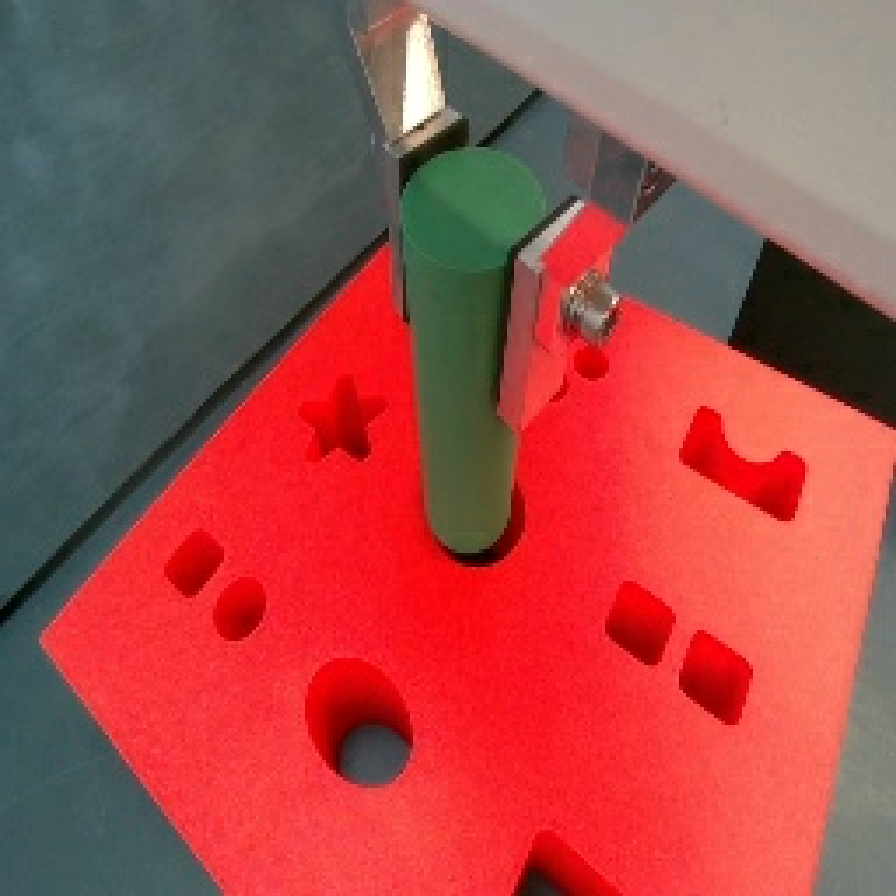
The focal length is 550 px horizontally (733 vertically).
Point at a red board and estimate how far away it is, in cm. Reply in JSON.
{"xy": [250, 495], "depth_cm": 21.3}
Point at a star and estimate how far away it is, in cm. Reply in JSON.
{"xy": [344, 425], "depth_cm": 24.9}
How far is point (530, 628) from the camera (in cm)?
18.0
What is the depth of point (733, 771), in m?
0.156
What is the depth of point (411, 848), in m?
0.152
